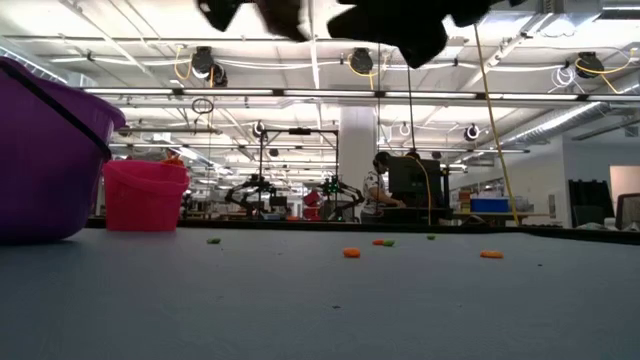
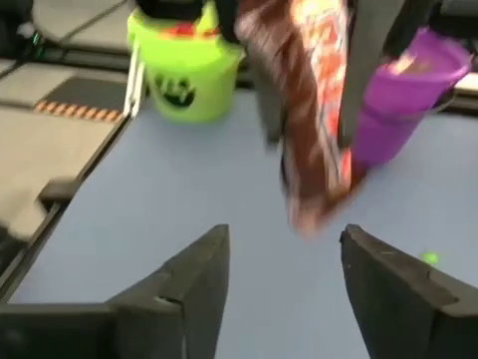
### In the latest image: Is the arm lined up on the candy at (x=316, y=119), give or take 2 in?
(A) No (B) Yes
(B)

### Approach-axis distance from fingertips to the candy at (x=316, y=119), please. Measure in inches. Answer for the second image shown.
0.6 in.

